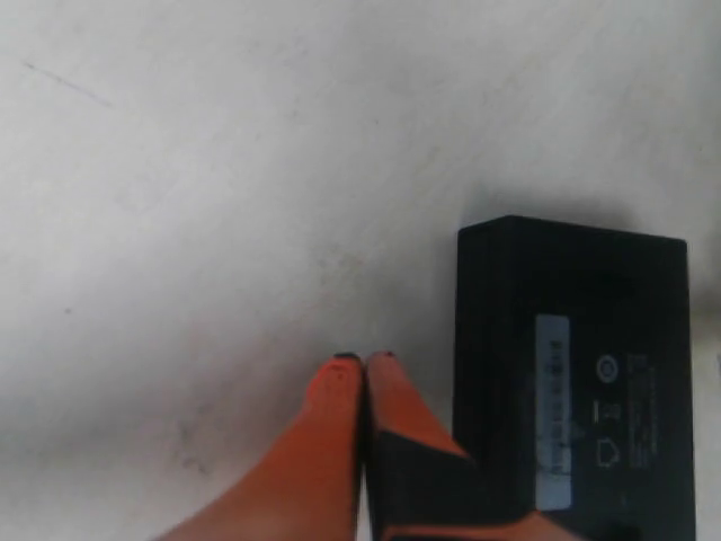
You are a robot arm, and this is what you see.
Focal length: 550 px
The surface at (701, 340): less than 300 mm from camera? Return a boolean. true
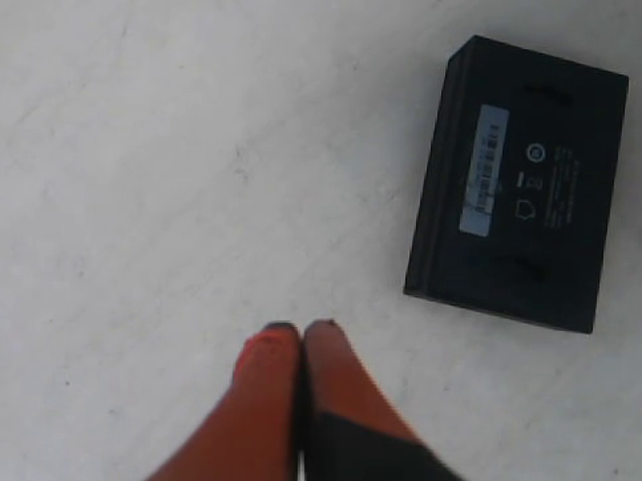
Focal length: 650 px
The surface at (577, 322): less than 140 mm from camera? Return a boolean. false
